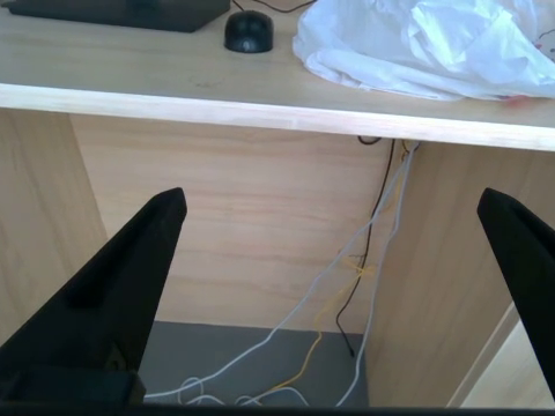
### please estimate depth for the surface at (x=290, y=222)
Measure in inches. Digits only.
36.2

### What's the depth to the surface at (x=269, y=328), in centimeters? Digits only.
115.7

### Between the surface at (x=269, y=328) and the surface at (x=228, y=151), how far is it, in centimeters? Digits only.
60.1

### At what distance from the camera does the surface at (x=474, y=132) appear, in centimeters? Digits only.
27.0

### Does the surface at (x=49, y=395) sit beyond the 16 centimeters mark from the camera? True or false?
False

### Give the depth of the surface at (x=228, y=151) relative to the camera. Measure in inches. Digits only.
32.5

